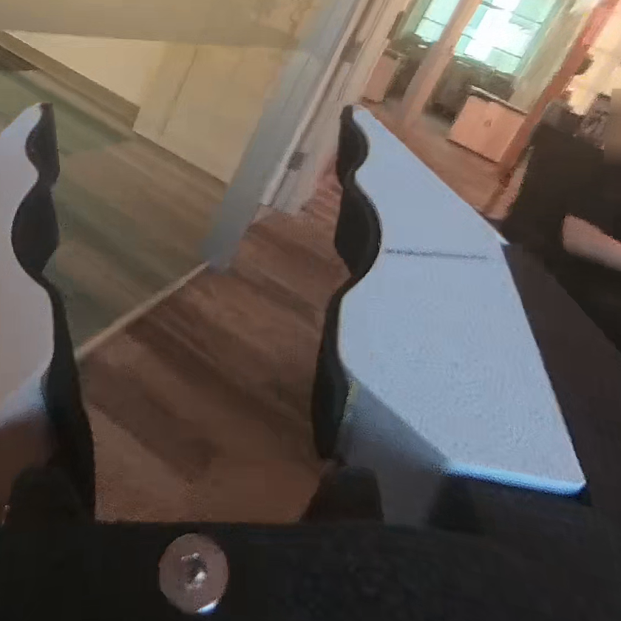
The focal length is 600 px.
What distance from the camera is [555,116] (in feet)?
10.399

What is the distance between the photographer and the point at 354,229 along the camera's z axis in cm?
10.3

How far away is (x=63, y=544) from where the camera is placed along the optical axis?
0.184ft

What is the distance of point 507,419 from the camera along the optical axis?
77 millimetres

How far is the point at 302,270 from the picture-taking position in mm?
2802

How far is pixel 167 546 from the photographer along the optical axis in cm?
5.7
